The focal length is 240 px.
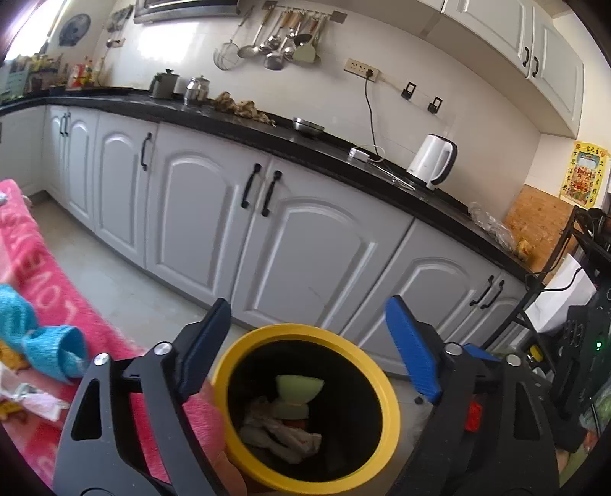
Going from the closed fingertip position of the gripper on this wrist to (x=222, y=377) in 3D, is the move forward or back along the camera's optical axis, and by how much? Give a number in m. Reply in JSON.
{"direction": "forward", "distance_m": 0.105}

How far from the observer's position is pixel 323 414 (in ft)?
1.24

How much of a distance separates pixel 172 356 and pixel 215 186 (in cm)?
60.3

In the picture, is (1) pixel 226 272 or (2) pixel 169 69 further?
(2) pixel 169 69

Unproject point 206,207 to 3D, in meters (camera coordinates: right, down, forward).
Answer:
(-0.287, -0.102, 0.639)

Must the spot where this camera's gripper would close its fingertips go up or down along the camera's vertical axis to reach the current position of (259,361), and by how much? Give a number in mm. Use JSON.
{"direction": "down", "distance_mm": 156}

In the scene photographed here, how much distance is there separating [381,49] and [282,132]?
0.67 meters

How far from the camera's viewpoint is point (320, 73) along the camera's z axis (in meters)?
0.88

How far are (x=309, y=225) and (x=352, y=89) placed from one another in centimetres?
73.9

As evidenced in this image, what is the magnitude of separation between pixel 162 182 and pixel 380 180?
0.64m

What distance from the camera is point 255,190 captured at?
59.0 centimetres

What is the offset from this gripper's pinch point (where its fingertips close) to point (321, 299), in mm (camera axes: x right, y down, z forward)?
(49, 138, 575)

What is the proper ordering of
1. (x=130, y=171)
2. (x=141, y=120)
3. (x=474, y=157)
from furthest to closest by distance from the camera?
1. (x=474, y=157)
2. (x=130, y=171)
3. (x=141, y=120)

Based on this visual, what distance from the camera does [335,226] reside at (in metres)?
0.60

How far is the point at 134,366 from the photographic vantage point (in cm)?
6.5

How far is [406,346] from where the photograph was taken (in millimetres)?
100

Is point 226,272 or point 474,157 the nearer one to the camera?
point 226,272

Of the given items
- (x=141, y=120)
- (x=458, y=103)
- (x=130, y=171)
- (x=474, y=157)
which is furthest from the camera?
(x=474, y=157)

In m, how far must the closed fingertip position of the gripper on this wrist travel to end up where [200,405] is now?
0.16

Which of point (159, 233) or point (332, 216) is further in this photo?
point (159, 233)

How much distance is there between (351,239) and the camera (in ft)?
1.99

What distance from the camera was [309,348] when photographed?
0.37 meters

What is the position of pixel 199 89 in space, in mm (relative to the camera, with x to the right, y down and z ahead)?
(-448, -649, 765)

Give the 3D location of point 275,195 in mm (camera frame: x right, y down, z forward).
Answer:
(-75, -122, 589)

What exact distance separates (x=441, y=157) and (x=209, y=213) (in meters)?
0.86

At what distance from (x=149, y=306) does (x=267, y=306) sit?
1.681 ft

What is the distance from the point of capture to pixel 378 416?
10.99 inches
